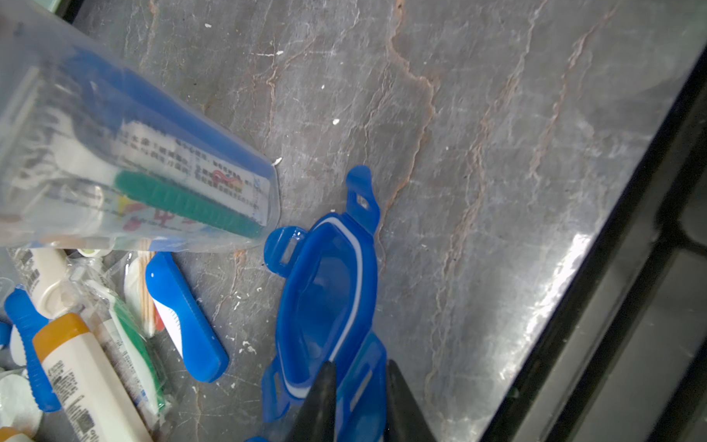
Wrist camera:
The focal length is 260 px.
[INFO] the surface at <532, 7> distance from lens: 15 cm
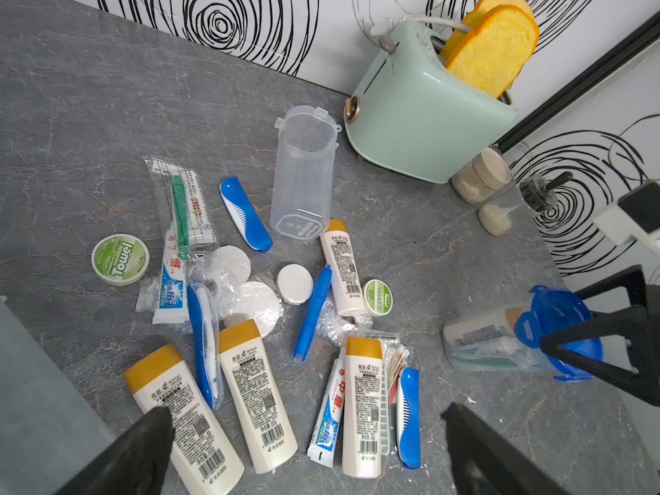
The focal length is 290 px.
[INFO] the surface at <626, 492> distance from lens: 49 cm
